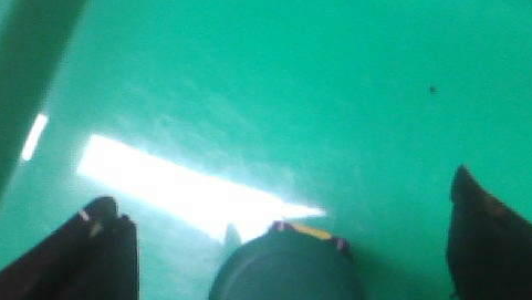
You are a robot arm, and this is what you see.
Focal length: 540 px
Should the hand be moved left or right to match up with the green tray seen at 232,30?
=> Left.
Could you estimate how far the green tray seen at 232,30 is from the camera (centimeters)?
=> 22.6 cm.
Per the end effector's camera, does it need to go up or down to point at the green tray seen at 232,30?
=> Up.
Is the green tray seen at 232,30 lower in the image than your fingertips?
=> No.
